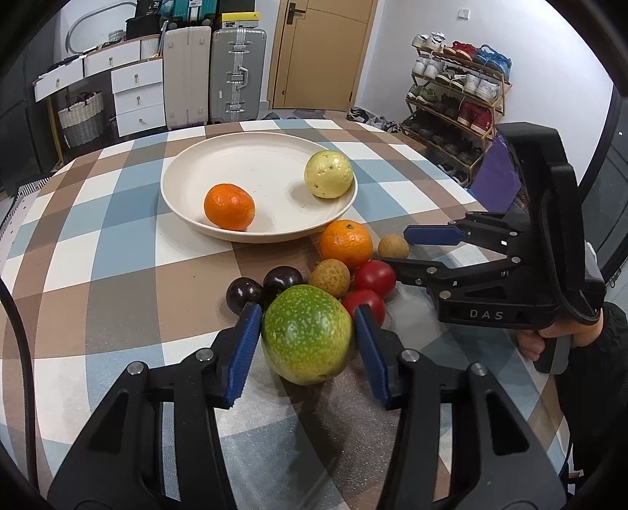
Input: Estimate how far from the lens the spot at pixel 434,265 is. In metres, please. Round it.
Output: 0.15 metres
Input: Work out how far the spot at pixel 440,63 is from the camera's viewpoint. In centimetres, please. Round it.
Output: 116 centimetres
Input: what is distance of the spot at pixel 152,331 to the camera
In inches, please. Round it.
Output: 5 inches
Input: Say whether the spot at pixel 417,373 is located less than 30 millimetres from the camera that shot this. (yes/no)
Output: no
